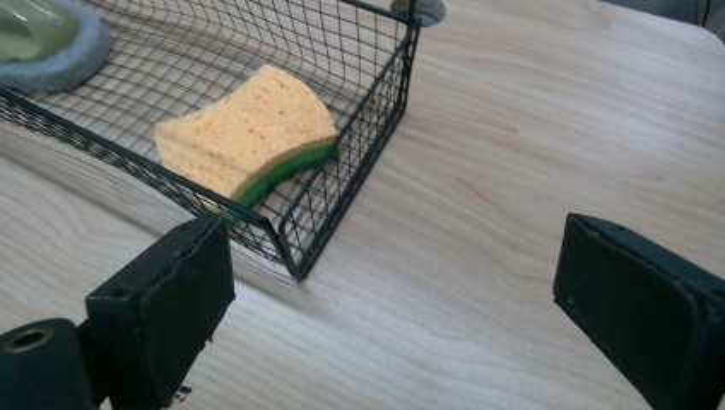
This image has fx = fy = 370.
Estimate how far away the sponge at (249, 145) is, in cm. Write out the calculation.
Physical size: about 6.7 cm
Edges: (223, 97), (273, 187)
Apparent size = sqrt((273 - 223)^2 + (187 - 97)^2) = 103 px
Depth = focal length * physical size / apparent size = 370 * 6.7 / 103 = 24.1 cm
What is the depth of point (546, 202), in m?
0.23
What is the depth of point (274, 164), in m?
0.22
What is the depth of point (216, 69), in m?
0.29
